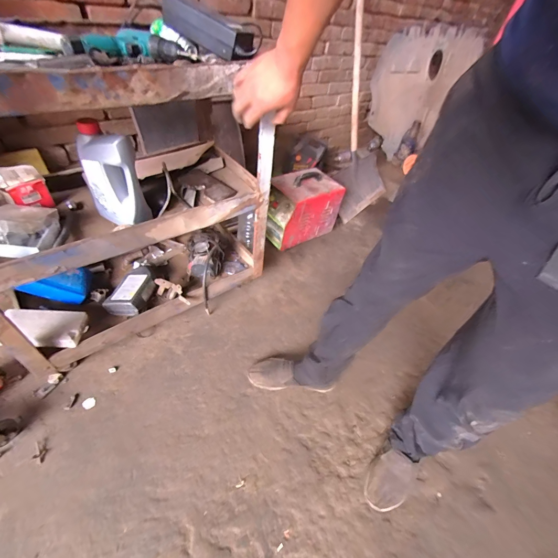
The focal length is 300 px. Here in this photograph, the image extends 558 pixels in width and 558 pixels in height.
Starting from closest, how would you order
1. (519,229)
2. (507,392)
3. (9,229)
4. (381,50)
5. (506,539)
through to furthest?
(519,229)
(507,392)
(9,229)
(506,539)
(381,50)

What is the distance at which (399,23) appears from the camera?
193.6 cm

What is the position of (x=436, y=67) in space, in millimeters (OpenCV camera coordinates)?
(1170, -1567, 2249)

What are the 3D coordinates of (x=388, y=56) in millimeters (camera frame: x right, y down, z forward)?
(726, -1477, 2011)

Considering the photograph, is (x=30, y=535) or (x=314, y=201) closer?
(x=30, y=535)

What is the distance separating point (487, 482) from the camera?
33.75 inches

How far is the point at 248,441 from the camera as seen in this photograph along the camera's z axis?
2.692ft

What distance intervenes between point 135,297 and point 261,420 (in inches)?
20.11

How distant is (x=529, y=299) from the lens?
1.386 ft

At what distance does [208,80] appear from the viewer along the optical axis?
0.587m

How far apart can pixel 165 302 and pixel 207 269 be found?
0.174 metres

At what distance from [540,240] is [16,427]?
1.074 meters

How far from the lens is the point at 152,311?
0.907 m

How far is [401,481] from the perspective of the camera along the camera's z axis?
0.785m

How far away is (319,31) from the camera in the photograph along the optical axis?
0.471 metres

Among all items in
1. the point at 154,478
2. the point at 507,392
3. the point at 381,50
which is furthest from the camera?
the point at 381,50

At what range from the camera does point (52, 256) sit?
605 mm

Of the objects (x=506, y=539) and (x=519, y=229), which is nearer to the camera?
(x=519, y=229)

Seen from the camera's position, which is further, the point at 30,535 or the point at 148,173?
the point at 148,173

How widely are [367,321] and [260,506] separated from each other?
511 millimetres

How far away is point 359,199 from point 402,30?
3.932 feet

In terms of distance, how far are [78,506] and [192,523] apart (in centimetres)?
24.9

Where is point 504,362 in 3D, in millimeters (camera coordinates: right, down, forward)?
(346, 128, 464)
